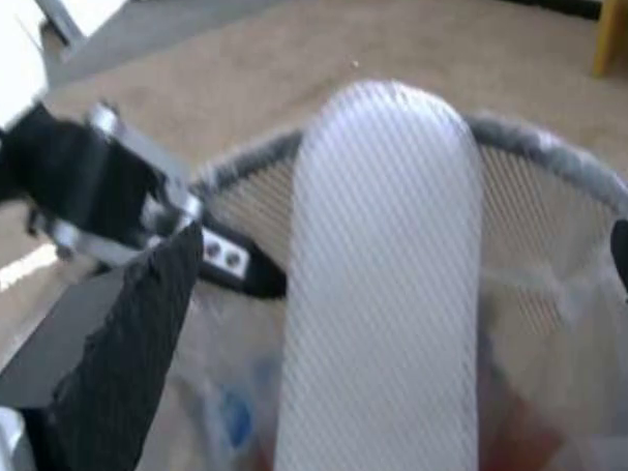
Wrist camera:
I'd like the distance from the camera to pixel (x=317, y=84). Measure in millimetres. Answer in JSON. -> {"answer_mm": 1329}
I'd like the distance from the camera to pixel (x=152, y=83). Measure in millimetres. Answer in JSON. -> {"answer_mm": 1393}
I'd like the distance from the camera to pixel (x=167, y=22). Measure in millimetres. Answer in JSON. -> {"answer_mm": 1771}
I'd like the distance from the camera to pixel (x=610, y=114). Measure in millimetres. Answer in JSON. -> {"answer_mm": 1114}
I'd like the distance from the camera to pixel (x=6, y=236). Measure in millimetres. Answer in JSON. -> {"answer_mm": 902}
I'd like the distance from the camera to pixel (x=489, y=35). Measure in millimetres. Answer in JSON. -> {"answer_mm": 1550}
